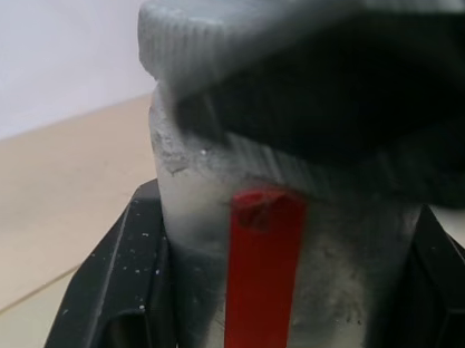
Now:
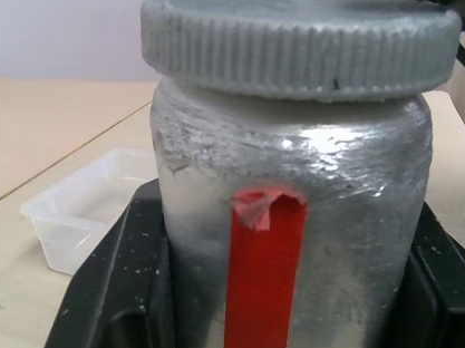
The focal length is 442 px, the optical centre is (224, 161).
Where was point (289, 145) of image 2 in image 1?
moved
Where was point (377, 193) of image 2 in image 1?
moved
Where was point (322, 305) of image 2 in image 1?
moved
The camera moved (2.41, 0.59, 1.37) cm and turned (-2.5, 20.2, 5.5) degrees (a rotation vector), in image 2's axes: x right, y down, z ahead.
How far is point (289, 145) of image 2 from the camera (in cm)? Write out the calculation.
In image 1: it moved, so can't triangulate
Depth ≈ 5.5 cm
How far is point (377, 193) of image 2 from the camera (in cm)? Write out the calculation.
In image 1: it moved, so can't triangulate
Depth ≈ 5.8 cm
